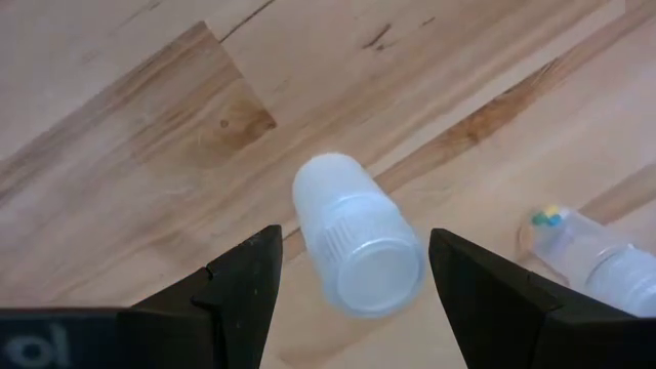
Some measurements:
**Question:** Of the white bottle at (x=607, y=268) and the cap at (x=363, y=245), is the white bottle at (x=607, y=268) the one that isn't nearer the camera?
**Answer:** Yes.

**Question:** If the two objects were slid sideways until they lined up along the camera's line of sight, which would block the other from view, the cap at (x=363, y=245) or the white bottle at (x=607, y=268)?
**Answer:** The cap.

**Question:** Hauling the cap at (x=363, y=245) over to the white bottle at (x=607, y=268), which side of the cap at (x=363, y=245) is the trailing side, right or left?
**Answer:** Left.

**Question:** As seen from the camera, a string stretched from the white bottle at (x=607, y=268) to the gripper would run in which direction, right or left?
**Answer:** Left.

